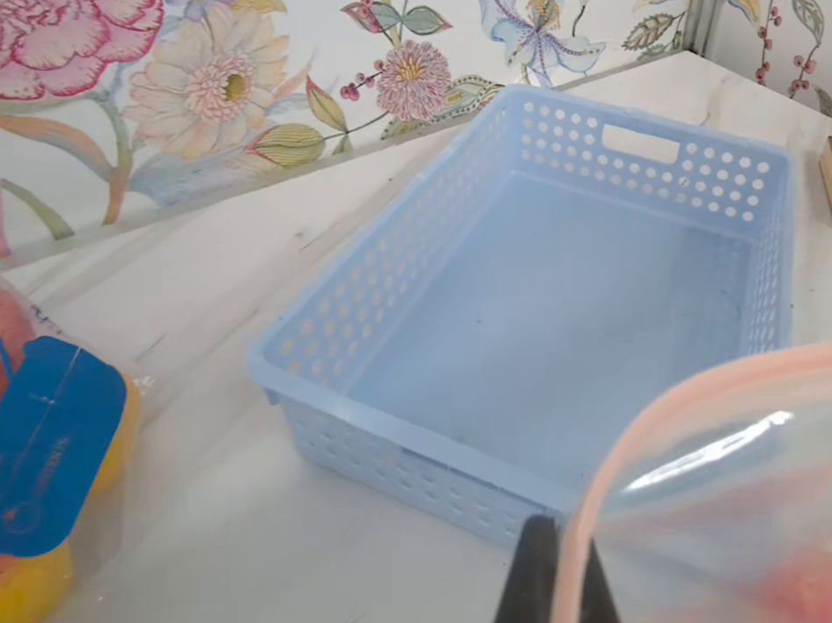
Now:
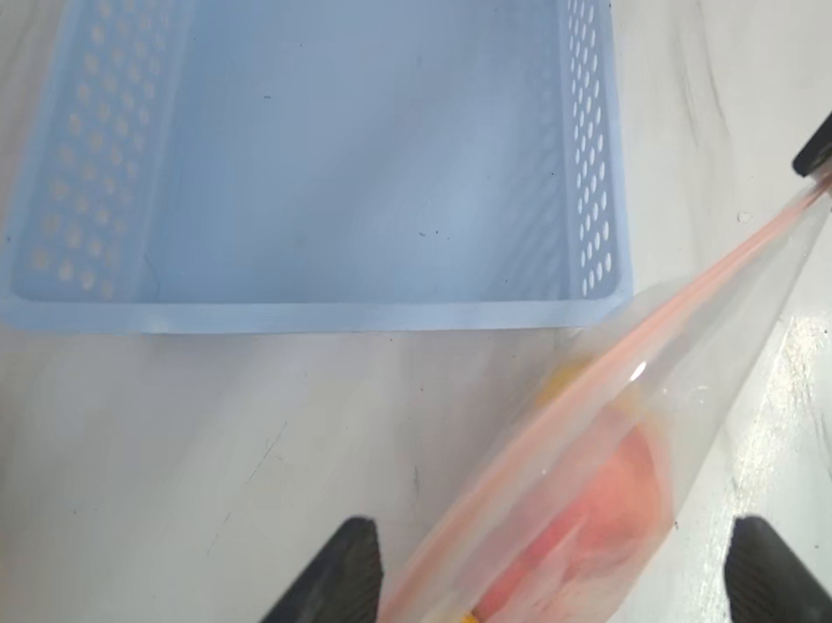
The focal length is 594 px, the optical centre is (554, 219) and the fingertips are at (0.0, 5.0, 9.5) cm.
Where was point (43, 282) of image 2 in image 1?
[285, 357]
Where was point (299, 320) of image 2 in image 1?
[453, 453]
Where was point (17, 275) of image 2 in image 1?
[272, 344]
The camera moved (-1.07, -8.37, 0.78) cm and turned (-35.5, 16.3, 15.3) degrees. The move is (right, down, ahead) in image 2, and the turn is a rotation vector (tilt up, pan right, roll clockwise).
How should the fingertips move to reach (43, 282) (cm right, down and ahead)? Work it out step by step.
Same point in image 1: (285, 357)
Lens distortion: small
Corrected for the turn = (285, 357) rotated by (35.5, -16.3, -15.3) degrees = (41, 78)
Disparity in y = 78 - 282 = -204 px
Pixels from centre = 78 - 219 = -141 px
Depth = (focal length · move down - pixels from centre · move ahead) / disparity = (594 · (-8.37) - (-141) · 0.78) / (-204) = (-4971.78 - (-109.98)) / (-204) = -4861.8 / (-204) = 23.8 cm
Right of the camera ≈ -20.6 cm
Down from the camera ≈ 2.4 cm
Offset = (right, down, depth) - fingertips = (-20.6, 2.4, 23.8) - (0.0, 5.0, 9.5) = (-20.6, -2.6, 14.3) cm
Is that point where the fingertips would close? no
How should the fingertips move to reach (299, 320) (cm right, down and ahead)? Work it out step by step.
Same point in image 1: (453, 453)
Lens distortion: small
Corrected for the turn = (453, 453) rotated by (35.5, -16.3, -15.3) degrees = (292, 119)
Disparity in y = 119 - 320 = -201 px
Pixels from centre = 119 - 219 = -100 px
Depth = (focal length · move down - pixels from centre · move ahead) / disparity = (594 · (-8.37) - (-100) · 0.78) / (-201) = (-4971.78 - (-78)) / (-201) = -4893.78 / (-201) = 24.3 cm
Right of the camera ≈ -10.4 cm
Down from the camera ≈ 3.9 cm
Offset = (right, down, depth) - fingertips = (-10.4, 3.9, 24.3) - (0.0, 5.0, 9.5) = (-10.4, -1.1, 14.8) cm
Is that point where the fingertips would close? no
